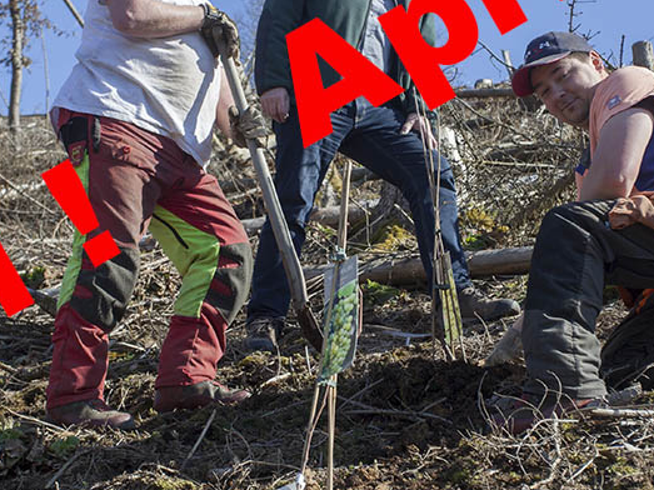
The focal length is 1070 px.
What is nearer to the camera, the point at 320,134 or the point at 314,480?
the point at 314,480

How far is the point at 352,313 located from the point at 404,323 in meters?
2.50

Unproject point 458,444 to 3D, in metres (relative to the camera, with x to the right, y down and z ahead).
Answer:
(0.37, 0.57, 3.09)

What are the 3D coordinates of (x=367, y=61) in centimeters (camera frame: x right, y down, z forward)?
(17, -77, 448)

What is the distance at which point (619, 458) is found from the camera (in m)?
2.88

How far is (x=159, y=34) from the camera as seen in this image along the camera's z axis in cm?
364

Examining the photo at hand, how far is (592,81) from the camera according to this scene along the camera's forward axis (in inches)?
141

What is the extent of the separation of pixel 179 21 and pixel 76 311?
3.48 ft

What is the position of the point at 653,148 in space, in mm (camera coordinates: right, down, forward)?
(1001, -300, 3342)

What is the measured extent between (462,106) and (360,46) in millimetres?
3443

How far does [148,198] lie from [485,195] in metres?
3.05

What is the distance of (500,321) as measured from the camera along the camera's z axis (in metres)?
4.43

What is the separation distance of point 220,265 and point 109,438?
713 millimetres

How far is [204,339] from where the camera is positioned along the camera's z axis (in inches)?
147

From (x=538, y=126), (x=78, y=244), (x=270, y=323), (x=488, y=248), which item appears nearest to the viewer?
(x=78, y=244)

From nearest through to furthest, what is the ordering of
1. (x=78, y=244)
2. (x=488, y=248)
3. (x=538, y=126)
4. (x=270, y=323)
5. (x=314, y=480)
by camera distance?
(x=314, y=480) → (x=78, y=244) → (x=270, y=323) → (x=488, y=248) → (x=538, y=126)

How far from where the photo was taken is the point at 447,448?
3.07 metres

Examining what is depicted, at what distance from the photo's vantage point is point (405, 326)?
4661 millimetres

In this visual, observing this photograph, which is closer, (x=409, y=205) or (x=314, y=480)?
(x=314, y=480)

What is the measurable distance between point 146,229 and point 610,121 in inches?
65.7

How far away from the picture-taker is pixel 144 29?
3588 mm

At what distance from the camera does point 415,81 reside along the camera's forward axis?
4.58m

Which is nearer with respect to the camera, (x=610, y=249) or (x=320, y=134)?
(x=610, y=249)
